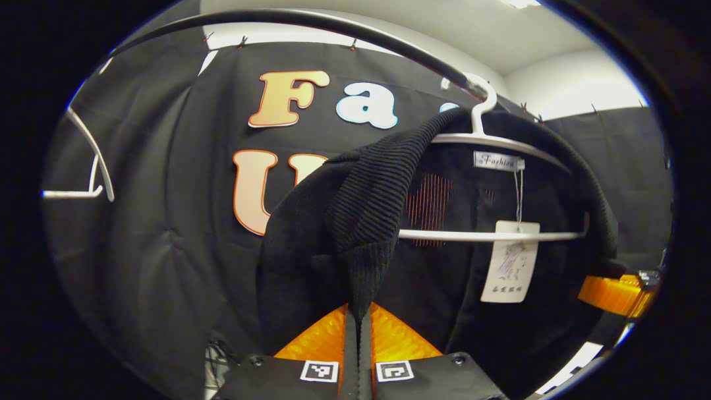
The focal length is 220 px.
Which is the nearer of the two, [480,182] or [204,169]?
[480,182]

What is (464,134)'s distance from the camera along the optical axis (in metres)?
0.163

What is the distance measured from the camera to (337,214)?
0.528ft

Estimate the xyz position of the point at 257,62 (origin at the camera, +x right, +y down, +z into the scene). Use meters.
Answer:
(-0.435, -0.703, 0.675)

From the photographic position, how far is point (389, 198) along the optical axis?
0.136 m

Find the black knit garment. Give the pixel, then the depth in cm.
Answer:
(365, 211), 14.3 cm

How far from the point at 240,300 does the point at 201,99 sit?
2.988 feet

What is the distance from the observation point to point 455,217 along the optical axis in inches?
6.58

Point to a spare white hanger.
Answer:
(101, 157)

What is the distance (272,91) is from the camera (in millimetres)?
665

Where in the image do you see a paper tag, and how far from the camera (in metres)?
(510,264), 0.148 metres

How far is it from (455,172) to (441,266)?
3.75 inches

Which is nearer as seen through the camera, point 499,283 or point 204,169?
point 499,283

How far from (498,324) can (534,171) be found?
0.589ft

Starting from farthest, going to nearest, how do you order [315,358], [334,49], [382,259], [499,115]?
[334,49], [499,115], [382,259], [315,358]

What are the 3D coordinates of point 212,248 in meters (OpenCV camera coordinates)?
(-0.514, 0.192, 0.612)

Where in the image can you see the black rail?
[306,20]

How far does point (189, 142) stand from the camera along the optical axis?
0.565 metres

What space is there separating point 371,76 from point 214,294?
1.192m

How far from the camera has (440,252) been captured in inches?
6.49

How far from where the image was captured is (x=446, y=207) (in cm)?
17.1
